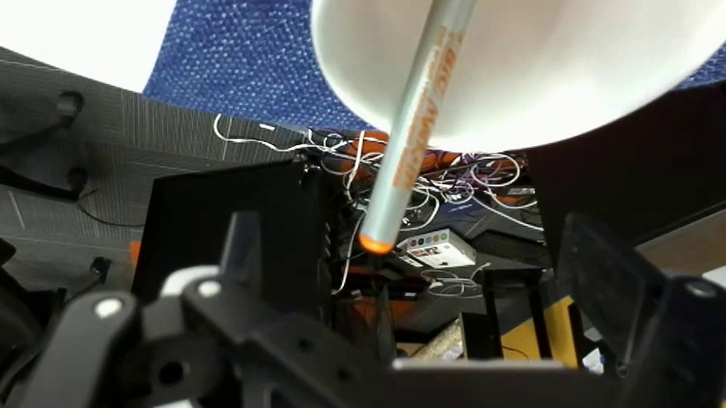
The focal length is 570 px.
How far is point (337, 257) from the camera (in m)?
1.604
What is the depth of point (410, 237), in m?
1.983
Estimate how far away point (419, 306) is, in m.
2.579
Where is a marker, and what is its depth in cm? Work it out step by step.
Pixel: (422, 91)
Opposite edges: (413, 60), (452, 73)
Size in the image = √((452 - 413)² + (73 - 60)²) = 41 px
Physical size ≈ 1.1 cm
Distance from the camera = focal length × physical size / size in the image = 570 × 1.1 / 41 = 15.3 cm
